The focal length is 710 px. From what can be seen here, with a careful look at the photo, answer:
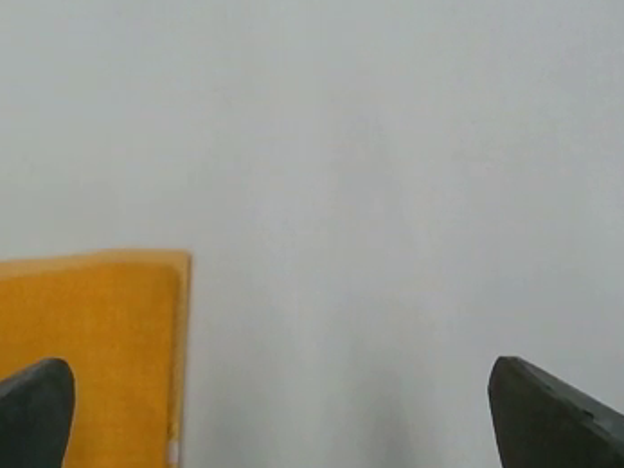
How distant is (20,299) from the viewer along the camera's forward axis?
249 mm

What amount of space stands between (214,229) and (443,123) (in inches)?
3.97

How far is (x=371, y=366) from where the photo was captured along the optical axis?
0.771 feet

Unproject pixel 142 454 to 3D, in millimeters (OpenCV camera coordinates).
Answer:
(-54, 70, 219)

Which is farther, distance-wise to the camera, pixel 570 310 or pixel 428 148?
pixel 428 148

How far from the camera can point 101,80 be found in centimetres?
30.5

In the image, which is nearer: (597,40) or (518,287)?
(518,287)

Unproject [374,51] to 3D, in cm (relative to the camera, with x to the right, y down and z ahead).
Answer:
(2.7, -7.8, 30.8)

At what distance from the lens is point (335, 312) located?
24.5cm

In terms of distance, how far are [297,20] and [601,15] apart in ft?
0.437

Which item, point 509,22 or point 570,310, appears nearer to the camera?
point 570,310

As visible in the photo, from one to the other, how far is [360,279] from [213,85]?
110 mm

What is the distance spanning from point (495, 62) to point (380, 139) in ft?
0.210

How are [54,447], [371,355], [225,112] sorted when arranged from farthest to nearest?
[225,112]
[371,355]
[54,447]

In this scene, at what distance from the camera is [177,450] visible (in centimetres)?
22.1

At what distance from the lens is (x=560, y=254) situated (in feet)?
0.836

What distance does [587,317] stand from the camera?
242 millimetres

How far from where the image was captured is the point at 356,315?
0.244 metres

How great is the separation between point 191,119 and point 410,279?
0.113 metres

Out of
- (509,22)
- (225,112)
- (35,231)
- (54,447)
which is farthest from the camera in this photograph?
(509,22)

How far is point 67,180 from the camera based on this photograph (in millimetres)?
278

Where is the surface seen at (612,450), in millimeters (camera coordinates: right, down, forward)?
(42, 30, 96)

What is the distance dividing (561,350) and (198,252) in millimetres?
132
